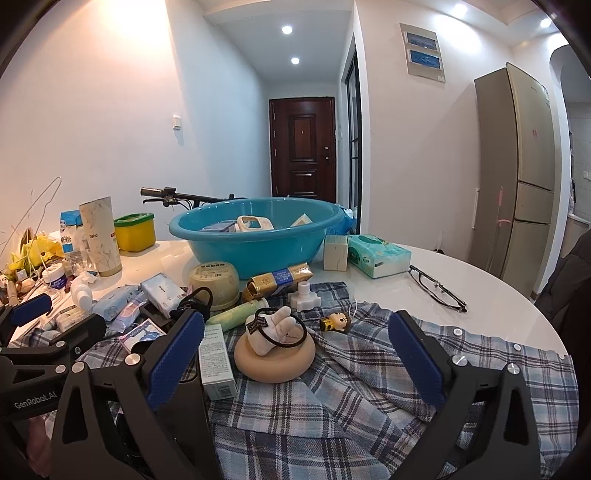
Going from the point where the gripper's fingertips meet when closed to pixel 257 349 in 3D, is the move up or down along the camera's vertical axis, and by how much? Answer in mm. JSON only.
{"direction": "down", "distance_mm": 59}

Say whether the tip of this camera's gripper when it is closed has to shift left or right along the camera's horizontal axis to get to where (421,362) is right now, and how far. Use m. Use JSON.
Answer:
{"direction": "right", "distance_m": 0.047}

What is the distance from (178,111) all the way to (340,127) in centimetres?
279.7

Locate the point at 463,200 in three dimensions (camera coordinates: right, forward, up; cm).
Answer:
(131.0, 138.4, 35.9)

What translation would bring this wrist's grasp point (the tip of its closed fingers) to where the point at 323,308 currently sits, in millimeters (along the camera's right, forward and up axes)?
(37, 160, -44)

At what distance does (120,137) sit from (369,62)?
1593 millimetres

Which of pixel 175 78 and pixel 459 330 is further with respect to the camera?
pixel 175 78

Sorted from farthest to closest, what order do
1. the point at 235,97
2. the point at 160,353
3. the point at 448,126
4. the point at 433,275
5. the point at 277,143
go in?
the point at 277,143, the point at 235,97, the point at 448,126, the point at 433,275, the point at 160,353

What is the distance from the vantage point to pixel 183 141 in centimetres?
131.2

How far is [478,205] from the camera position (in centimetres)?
133.4

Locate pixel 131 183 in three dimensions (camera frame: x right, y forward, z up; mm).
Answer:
(-816, 896, 319)

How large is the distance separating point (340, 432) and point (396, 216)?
159.3 cm

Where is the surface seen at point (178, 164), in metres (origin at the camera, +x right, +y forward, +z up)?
(-0.768, 1.300, 0.549)

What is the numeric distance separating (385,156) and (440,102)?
659mm

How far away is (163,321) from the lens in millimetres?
233

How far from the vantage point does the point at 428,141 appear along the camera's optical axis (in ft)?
4.200

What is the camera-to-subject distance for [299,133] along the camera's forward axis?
3.776 m

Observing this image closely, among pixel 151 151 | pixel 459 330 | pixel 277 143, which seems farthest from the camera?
pixel 277 143

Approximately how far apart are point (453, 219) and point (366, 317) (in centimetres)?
167.6

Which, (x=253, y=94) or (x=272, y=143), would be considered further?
(x=272, y=143)

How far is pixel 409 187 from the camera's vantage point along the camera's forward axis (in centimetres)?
142.1

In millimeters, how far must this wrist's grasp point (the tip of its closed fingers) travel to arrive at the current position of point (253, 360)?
100

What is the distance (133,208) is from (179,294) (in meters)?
0.974

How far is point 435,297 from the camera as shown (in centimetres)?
29.7

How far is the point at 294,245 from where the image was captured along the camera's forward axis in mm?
347

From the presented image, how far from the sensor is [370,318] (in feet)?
0.872

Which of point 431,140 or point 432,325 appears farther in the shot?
point 431,140
